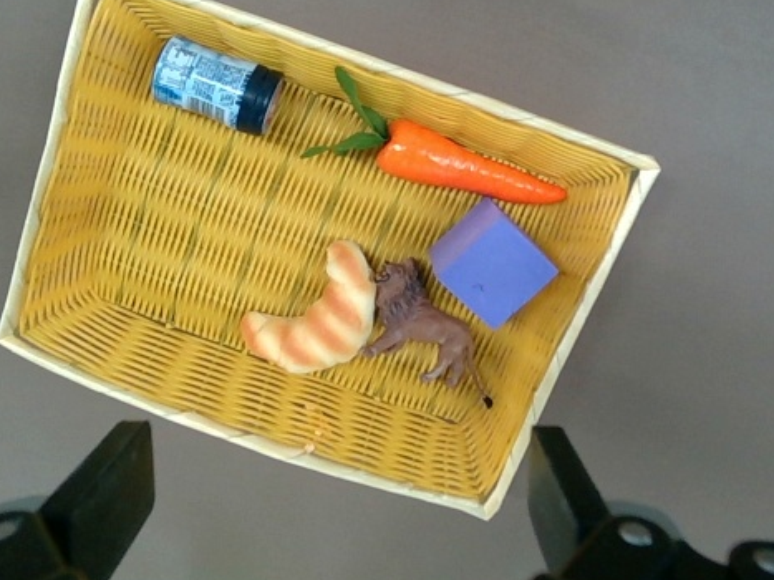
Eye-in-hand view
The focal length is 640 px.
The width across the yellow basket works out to 38 centimeters.
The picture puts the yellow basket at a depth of 44 centimeters.
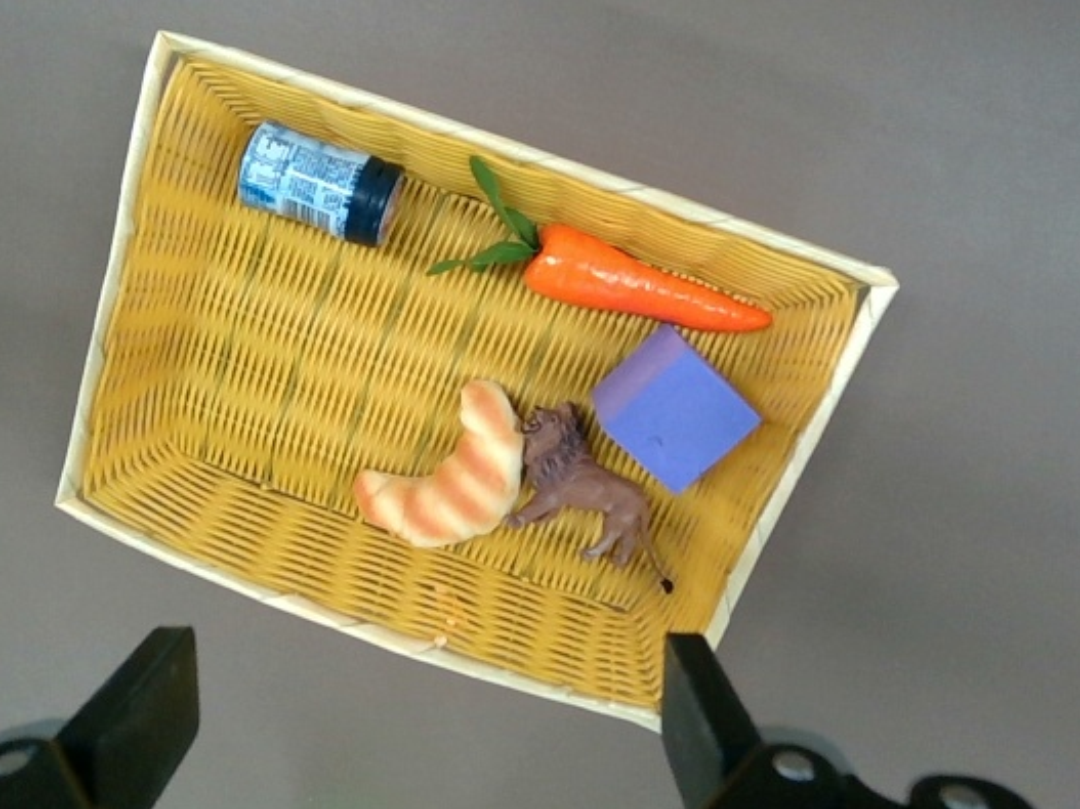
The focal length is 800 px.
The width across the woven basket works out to 38 centimeters.
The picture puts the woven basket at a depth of 44 centimeters.
